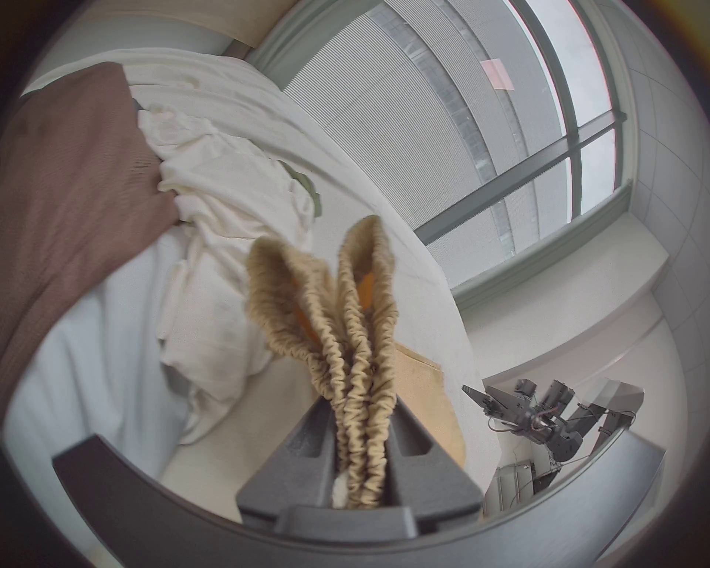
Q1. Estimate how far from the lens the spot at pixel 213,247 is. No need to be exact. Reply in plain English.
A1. Measured from the camera, the spot at pixel 213,247 is 4 in away.

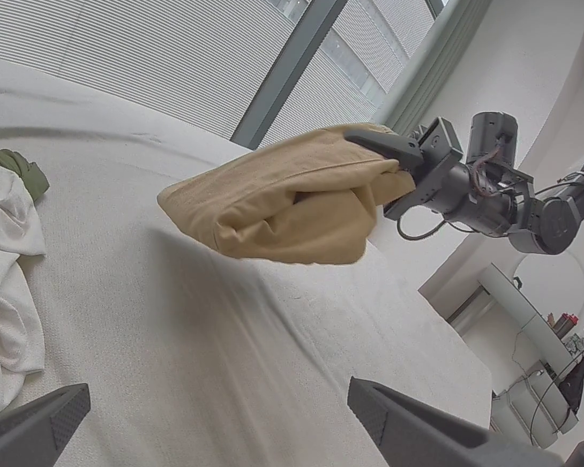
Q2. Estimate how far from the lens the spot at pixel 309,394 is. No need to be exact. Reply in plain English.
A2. Measured from the camera, the spot at pixel 309,394 is 12 in away.

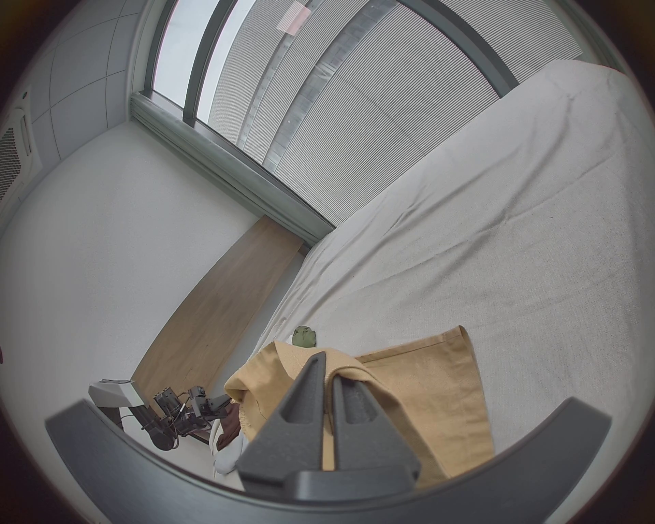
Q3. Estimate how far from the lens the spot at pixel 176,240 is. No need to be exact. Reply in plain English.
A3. Measured from the camera, the spot at pixel 176,240 is 37 in away.

